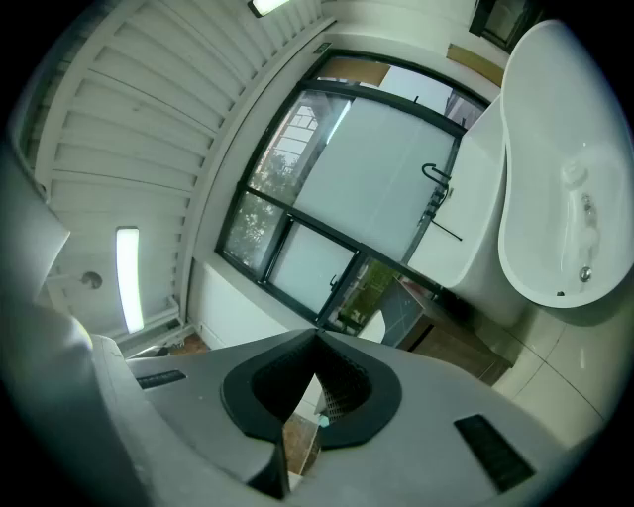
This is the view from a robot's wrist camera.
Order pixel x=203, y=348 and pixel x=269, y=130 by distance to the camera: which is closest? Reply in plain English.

Pixel x=269, y=130, by the look of it.

